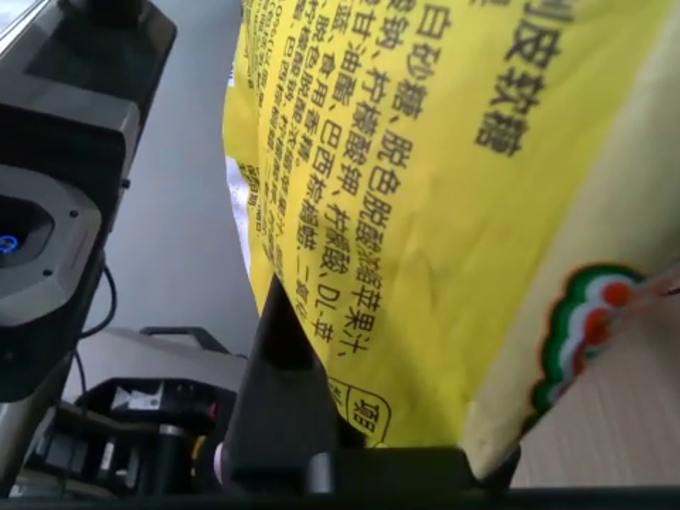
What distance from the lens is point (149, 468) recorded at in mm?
780

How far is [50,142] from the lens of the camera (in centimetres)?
38.7

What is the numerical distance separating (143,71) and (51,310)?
11.48 inches

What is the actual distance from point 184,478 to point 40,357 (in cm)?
62.0

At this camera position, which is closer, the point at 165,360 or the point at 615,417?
the point at 615,417

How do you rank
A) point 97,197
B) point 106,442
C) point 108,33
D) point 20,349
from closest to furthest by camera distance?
1. point 20,349
2. point 97,197
3. point 108,33
4. point 106,442

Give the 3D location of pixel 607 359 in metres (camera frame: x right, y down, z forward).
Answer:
(0.233, 0.092, 0.433)

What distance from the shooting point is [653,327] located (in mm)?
462

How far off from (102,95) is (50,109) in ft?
0.171

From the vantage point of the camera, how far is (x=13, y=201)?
1.099ft

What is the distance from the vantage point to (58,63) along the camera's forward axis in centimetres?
43.8

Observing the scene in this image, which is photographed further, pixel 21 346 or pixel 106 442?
pixel 106 442

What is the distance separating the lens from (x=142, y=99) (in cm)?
45.6

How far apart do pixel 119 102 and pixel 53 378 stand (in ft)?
0.904

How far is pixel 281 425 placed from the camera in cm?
7.6

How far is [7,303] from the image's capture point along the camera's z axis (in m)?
0.288

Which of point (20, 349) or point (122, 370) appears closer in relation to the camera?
point (20, 349)

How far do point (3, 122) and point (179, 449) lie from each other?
2.108 feet

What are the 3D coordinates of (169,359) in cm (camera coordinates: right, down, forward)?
(-36.2, 22.0, 95.4)

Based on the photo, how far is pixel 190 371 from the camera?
0.945m

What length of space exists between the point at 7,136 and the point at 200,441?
662mm

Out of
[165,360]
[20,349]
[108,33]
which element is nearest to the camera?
[20,349]

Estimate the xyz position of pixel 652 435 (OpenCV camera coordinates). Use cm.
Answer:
(24.4, 14.2, 39.2)
